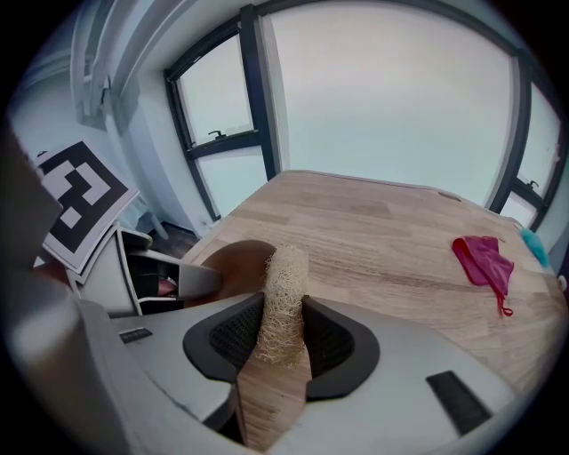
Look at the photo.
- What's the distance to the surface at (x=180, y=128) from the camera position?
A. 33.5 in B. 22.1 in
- A.
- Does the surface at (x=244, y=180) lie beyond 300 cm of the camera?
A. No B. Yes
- A.
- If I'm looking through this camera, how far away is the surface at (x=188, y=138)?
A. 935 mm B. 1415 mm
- A.
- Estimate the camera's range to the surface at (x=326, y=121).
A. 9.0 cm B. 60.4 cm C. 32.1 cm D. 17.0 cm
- B.
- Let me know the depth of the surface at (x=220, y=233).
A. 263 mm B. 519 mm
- A.
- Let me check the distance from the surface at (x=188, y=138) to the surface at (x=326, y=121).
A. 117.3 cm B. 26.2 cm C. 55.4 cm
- A.
